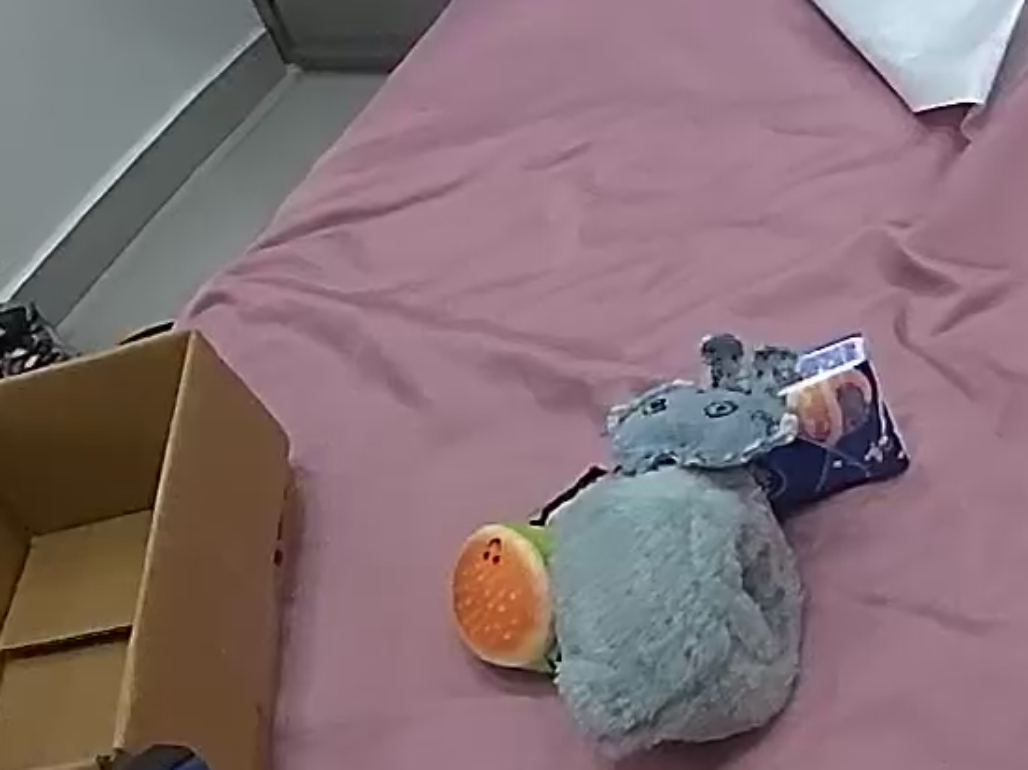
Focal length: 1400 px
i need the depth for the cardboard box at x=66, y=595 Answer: About 0.592 m
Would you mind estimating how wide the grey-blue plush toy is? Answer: About 0.077 m
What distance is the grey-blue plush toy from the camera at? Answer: About 0.412 m
